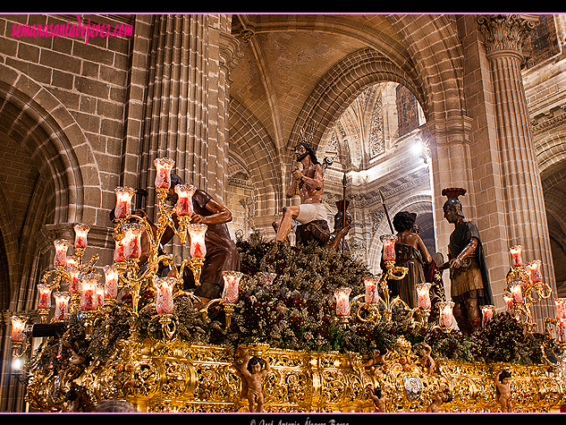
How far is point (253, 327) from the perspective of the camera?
418 centimetres

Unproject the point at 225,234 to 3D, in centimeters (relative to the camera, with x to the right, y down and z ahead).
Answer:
(-49, 19, 511)

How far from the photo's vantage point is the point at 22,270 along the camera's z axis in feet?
45.3

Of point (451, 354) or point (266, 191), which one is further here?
point (266, 191)

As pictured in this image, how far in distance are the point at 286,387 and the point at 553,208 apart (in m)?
16.2

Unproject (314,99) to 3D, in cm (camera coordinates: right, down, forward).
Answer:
(88, -317, 1686)

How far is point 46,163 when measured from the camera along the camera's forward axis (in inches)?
299

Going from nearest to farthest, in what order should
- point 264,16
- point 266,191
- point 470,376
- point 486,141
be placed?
point 470,376
point 486,141
point 264,16
point 266,191

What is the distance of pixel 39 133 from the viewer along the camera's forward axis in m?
7.51

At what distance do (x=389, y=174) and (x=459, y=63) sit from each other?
879 cm

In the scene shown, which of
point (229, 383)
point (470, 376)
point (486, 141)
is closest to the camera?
point (229, 383)

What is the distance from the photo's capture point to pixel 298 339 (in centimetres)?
432

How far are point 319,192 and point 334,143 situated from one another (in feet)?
50.3

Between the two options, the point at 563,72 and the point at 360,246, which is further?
the point at 360,246

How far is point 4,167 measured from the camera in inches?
508

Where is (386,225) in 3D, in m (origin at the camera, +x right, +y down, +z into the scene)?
(3.64, 0.47, 20.97)

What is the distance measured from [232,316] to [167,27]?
5247 mm

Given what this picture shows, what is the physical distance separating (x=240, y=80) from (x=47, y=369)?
43.2ft

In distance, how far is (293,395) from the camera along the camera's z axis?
406 cm

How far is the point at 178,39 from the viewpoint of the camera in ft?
26.7

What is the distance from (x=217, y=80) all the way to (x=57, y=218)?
9.53 ft

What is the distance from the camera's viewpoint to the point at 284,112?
17.0 m

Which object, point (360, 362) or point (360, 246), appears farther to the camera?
point (360, 246)
